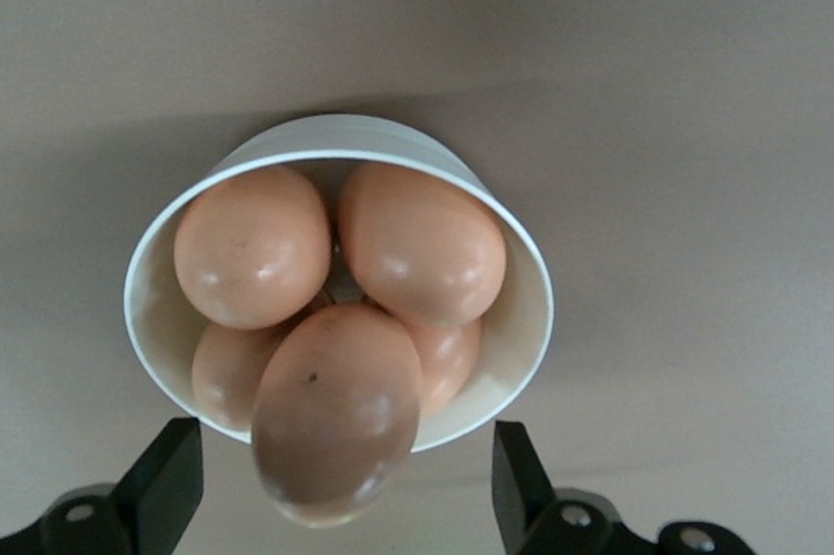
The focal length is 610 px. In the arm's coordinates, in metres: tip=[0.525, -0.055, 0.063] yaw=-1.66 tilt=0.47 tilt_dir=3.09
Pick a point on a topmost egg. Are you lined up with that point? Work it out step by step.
Topmost egg: pixel (335, 410)
Going straight down, the gripper lands at: (352, 443)
Error right in the image ≈ -0.002 m
Error up in the image ≈ 0.025 m
Image right, in the arm's axes = (cos(yaw), sin(yaw)) = (cos(-1.66), sin(-1.66)) = (-0.089, -0.996)
Image up, in the arm's axes = (-sin(yaw), cos(yaw)) = (0.996, -0.089)
Move = error right · image right + error up · image up = -0.002 · (-0.089, -0.996) + 0.025 · (0.996, -0.089) = (0.025, 0.000) m
New position = tip + move = (0.525, -0.055) + (0.025, 0.000) = (0.550, -0.055) m
Length of the move = √(0.025² + 0.000²) = 0.025 m
Lined up (within 0.02 m)? 0.025 ≥ 0.02, so no
